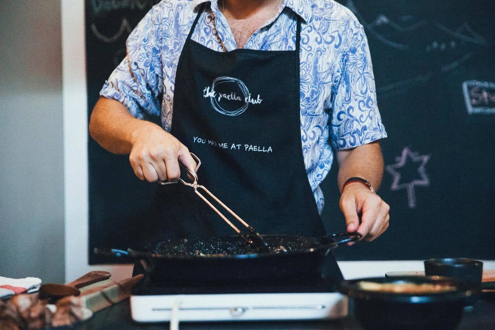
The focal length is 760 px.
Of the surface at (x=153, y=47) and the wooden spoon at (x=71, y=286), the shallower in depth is the wooden spoon at (x=71, y=286).
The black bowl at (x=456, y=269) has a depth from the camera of 130 cm.
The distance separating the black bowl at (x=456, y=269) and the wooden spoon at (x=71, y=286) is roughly 67 cm.
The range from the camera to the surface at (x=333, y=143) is 194 cm.
